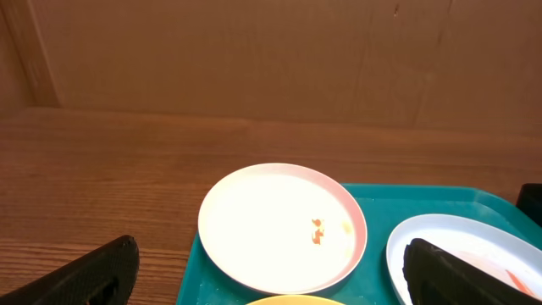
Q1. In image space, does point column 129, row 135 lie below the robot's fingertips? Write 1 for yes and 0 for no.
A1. 0

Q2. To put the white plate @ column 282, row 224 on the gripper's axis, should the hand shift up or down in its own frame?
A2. down

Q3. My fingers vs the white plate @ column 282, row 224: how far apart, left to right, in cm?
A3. right 1.2

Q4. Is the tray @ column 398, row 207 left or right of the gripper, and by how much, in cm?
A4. right 17.4

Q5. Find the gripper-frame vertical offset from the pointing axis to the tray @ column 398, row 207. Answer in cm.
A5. down 16.1

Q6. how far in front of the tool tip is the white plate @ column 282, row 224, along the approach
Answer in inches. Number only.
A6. 7.3

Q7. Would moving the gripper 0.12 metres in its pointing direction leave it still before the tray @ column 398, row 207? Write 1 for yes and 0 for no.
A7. 1

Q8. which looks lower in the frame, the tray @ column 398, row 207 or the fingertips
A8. the fingertips

